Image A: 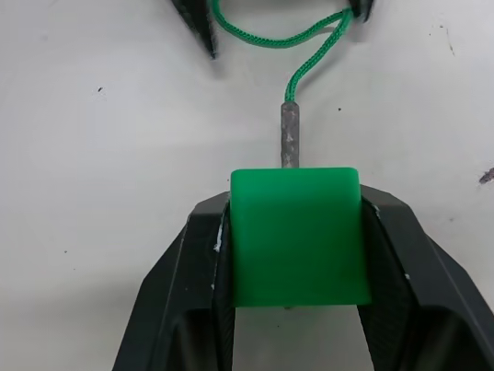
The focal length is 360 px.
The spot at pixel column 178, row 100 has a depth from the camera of 11.3 centimetres.
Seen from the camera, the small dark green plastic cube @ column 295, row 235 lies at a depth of 7.5 centimetres.
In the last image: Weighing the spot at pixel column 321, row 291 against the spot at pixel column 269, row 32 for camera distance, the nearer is the spot at pixel column 321, row 291.
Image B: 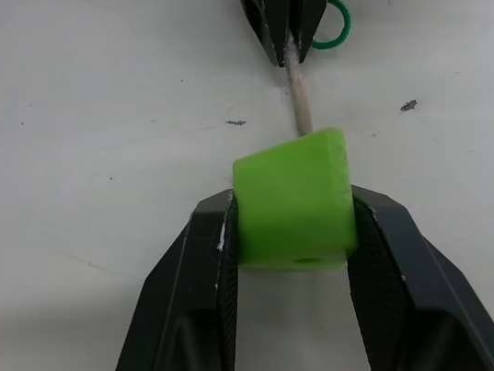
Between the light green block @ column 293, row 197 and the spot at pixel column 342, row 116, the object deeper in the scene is the spot at pixel column 342, row 116.
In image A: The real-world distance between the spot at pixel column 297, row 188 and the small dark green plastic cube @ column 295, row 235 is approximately 1.0 centimetres.
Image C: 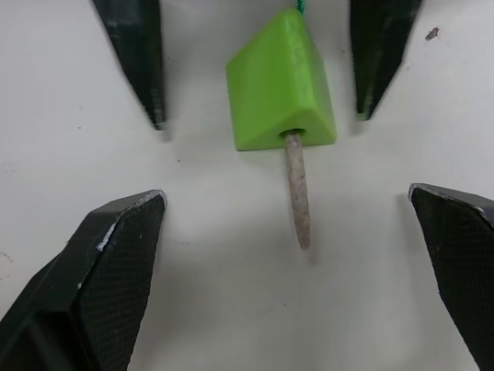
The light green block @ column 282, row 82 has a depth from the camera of 9.1 centimetres.
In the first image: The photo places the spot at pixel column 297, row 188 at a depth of 7.7 centimetres.
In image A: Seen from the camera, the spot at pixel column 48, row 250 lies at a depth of 10.1 centimetres.
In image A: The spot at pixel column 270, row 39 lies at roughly 11.8 centimetres from the camera.
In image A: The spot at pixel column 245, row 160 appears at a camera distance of 10.6 centimetres.
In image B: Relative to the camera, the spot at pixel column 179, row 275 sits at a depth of 6.5 centimetres.
